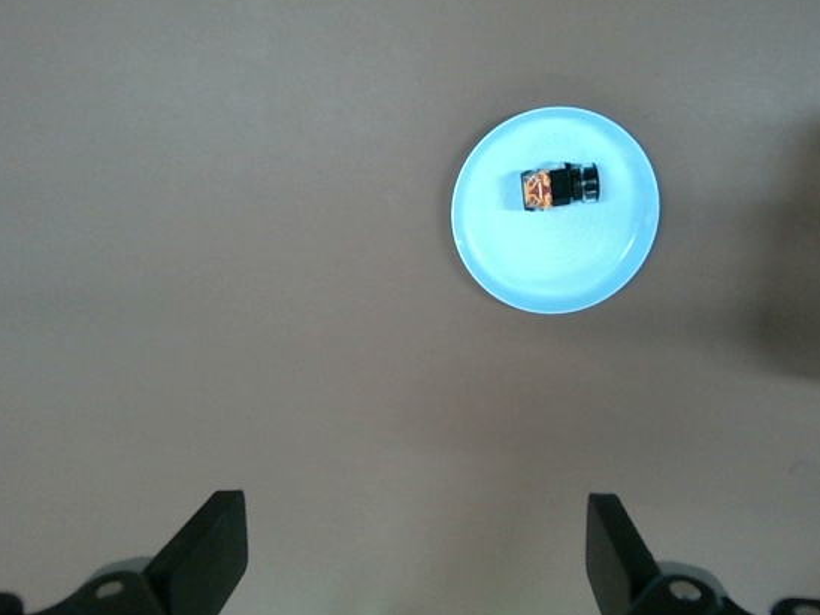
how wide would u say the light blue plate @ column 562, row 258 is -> 18.7 centimetres
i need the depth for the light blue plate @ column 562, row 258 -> 54.6 centimetres
